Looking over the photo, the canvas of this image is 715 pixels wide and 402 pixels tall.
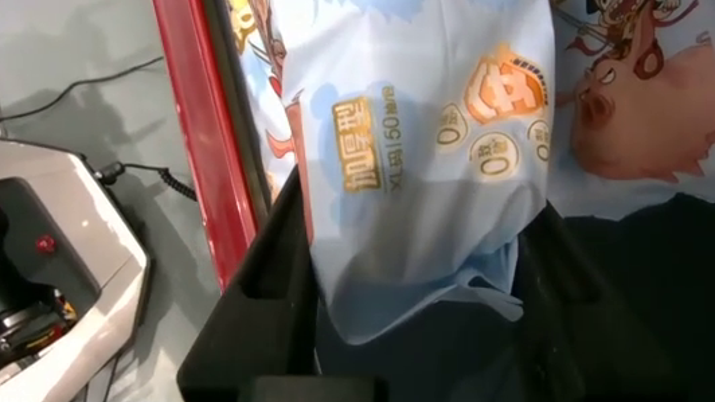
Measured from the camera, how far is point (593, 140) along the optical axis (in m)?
0.163

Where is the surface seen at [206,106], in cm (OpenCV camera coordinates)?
(-7.1, -4.4, 20.5)

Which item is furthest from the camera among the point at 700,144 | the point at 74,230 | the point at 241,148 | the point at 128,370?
the point at 128,370

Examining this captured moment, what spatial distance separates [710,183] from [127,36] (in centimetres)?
123.3

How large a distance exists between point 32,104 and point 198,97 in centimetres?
106.5

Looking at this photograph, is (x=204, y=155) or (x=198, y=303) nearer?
(x=204, y=155)

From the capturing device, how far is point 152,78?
107.9 centimetres

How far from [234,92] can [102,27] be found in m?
1.102

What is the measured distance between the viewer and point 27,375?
74.2 cm

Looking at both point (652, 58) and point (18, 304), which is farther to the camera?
point (18, 304)

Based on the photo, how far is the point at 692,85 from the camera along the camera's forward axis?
0.128m

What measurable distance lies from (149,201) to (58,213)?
0.304 m

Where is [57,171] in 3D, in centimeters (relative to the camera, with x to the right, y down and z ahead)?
(-54.0, -5.4, 79.7)

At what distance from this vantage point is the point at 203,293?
1098mm

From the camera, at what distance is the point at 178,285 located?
3.574 ft

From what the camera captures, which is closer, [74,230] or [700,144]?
[700,144]

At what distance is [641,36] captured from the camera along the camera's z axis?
0.140 meters

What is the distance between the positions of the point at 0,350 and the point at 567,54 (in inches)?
39.71

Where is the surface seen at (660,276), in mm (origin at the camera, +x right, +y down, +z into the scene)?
(163, 41, 231)

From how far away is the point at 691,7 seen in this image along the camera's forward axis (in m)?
0.125

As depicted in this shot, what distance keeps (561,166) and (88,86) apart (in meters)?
1.160

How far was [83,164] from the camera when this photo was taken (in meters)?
0.817

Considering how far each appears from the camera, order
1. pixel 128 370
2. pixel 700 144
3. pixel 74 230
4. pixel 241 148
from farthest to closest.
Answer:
1. pixel 128 370
2. pixel 74 230
3. pixel 241 148
4. pixel 700 144
